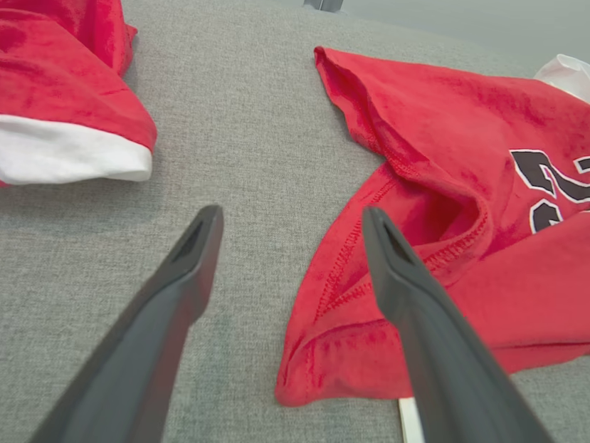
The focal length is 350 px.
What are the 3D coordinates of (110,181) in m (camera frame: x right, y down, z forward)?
(-0.102, -0.022, 0.186)

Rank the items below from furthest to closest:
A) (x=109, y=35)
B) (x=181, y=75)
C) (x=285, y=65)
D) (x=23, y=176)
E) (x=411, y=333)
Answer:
1. (x=285, y=65)
2. (x=181, y=75)
3. (x=109, y=35)
4. (x=23, y=176)
5. (x=411, y=333)

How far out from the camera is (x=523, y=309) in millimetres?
190

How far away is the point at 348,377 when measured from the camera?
157mm

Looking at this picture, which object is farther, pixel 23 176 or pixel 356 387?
pixel 356 387

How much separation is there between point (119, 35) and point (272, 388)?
0.215 m

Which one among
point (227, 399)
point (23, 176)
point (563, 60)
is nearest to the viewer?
point (23, 176)

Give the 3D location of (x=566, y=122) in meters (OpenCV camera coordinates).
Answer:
(0.226, -0.083, 0.286)

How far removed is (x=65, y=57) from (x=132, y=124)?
2.21 inches

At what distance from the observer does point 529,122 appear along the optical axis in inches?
11.58

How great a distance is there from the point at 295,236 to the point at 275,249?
0.59 inches

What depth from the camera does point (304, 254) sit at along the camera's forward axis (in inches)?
7.53

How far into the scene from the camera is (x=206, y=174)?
20.2 centimetres

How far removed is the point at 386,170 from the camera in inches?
9.02

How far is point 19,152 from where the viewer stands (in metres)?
0.133

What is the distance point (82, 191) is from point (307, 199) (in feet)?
0.409

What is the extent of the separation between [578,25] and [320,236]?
2.805 ft

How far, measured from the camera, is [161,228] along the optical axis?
17.9cm

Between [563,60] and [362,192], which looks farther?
[563,60]

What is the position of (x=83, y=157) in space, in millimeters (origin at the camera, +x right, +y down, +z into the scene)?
(-89, -27, 140)

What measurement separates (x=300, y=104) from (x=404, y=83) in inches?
3.98

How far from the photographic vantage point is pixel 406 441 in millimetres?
162

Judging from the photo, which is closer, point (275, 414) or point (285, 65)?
point (275, 414)
